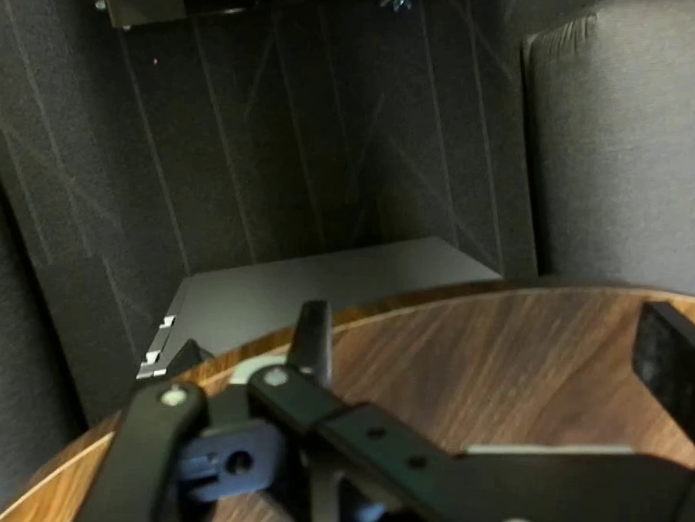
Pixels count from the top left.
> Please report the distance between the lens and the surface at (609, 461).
Its depth is about 92 millimeters.
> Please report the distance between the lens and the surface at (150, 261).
Its depth is about 1212 millimeters.
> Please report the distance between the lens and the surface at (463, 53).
Its depth is about 1195 millimeters.
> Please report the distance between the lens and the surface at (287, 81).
Its depth is about 1171 millimeters.
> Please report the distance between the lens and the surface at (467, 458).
Its depth is about 92 millimeters.
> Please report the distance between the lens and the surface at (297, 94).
Its depth is about 1178 millimeters.
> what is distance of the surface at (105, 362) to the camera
Somewhere near 1232 millimeters.
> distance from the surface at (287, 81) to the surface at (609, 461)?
1163 millimeters
